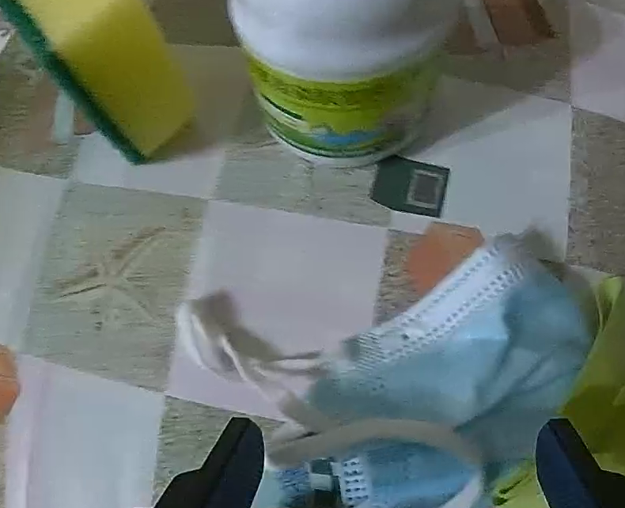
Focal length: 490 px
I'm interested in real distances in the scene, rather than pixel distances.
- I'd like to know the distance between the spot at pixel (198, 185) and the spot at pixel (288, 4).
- About 87 mm apart.
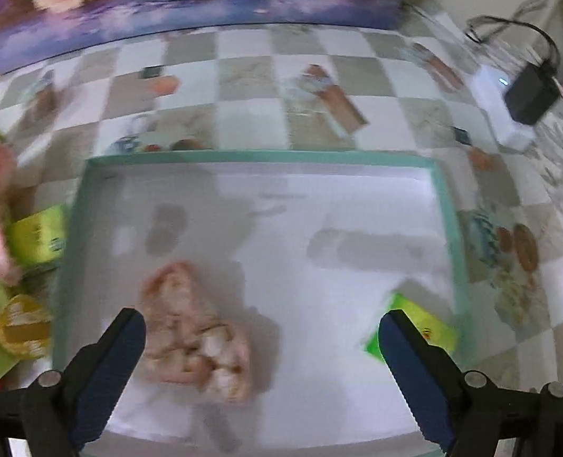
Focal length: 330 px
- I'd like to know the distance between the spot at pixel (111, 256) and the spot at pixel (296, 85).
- About 241 mm apart.
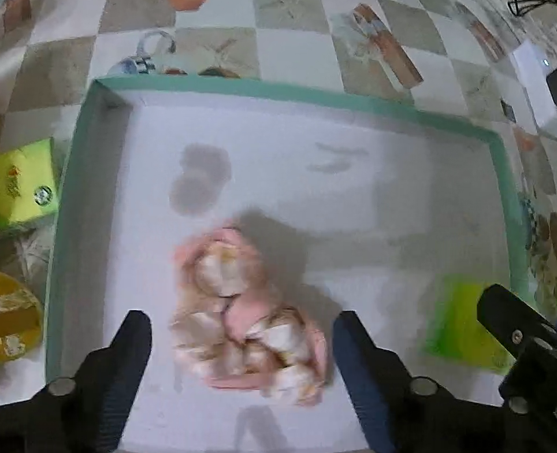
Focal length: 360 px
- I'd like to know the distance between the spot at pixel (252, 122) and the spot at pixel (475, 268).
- About 192 mm apart.
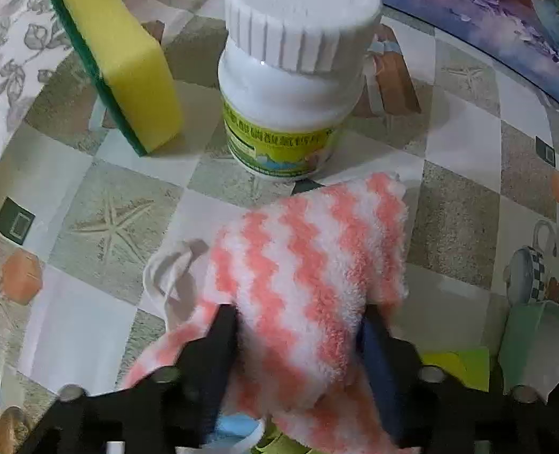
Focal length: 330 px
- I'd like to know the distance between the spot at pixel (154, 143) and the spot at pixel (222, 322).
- About 105 mm apart.
